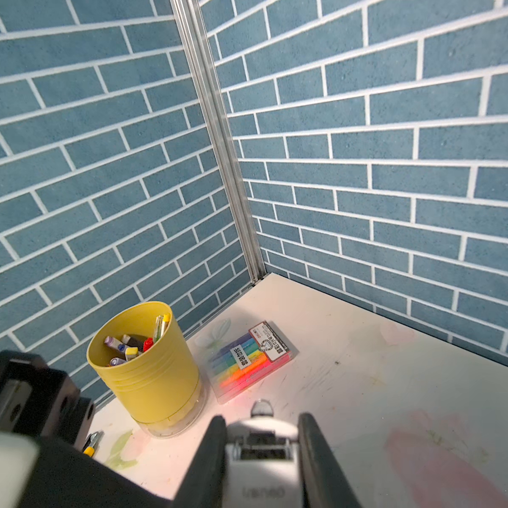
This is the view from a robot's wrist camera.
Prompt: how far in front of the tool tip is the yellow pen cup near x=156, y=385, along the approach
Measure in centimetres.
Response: about 20.6 centimeters

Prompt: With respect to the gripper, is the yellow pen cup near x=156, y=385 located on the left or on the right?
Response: left

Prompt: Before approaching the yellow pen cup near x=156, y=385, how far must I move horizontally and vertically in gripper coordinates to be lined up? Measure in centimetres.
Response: 13.2 centimeters left; 21.4 centimeters down

